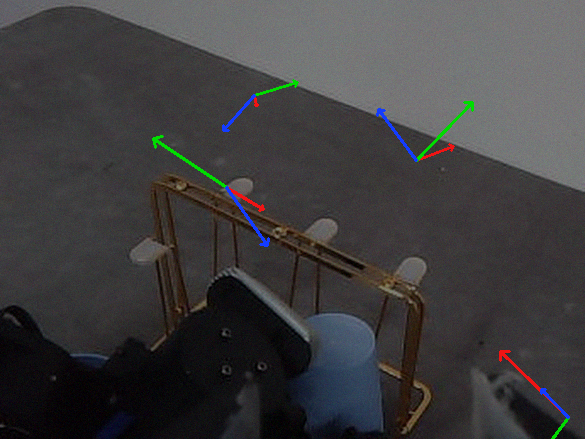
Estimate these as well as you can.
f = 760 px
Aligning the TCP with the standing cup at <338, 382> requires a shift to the left.
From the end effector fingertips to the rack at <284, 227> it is 39.6 centimetres.
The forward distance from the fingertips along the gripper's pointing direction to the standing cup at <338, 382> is 30.5 centimetres.
